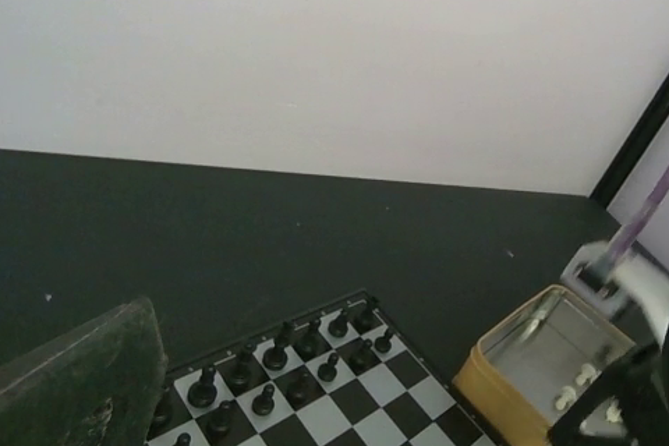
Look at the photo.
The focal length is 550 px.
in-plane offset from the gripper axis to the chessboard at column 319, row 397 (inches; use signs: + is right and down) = -2.9, 11.1
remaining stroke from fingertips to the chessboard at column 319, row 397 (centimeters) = 22.1
